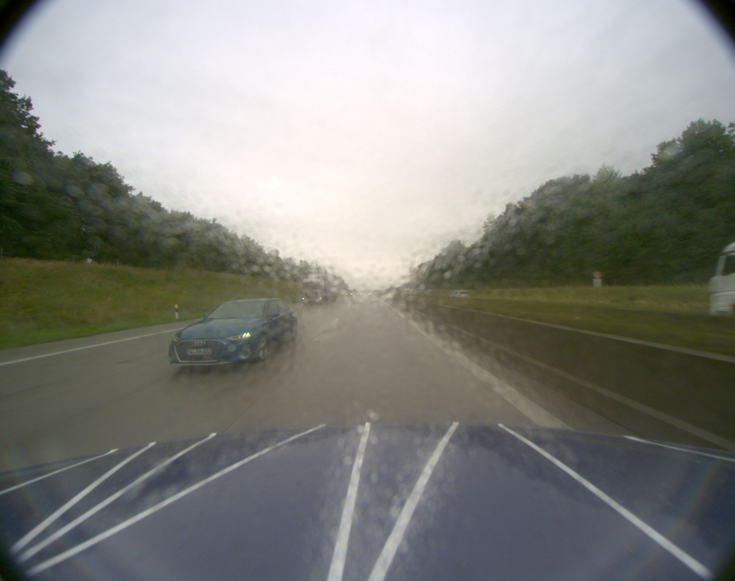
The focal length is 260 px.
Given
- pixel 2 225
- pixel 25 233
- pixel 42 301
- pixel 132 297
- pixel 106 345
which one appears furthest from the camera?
pixel 25 233

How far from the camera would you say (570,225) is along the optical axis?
52284mm

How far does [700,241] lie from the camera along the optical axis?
31.3 metres

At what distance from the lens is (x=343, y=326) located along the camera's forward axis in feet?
40.8

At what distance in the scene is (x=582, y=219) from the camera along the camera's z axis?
1908 inches

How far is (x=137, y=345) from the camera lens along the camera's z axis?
358 inches

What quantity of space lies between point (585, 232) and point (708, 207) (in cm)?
1368

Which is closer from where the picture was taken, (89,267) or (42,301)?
(42,301)

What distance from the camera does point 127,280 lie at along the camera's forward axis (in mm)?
22793

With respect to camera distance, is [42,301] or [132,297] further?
[132,297]

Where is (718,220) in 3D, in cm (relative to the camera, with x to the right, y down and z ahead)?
(4078, -847, 3015)

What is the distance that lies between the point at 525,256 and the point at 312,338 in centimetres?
7286

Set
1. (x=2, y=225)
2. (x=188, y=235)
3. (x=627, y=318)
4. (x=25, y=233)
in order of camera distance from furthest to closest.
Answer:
(x=188, y=235) > (x=25, y=233) > (x=2, y=225) > (x=627, y=318)

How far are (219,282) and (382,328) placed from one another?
113ft

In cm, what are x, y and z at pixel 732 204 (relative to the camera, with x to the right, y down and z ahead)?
(4266, -1045, 3025)

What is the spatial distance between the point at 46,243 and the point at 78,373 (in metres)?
29.2

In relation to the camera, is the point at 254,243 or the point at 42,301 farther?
the point at 254,243

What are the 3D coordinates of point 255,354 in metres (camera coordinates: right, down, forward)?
(-2.42, 1.29, 5.52)

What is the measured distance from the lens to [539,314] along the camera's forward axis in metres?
7.21

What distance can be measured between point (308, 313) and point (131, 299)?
12.9 meters

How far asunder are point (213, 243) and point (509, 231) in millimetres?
80149

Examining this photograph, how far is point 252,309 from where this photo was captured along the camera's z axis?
270 inches

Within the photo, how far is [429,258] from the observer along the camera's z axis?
25.7 m
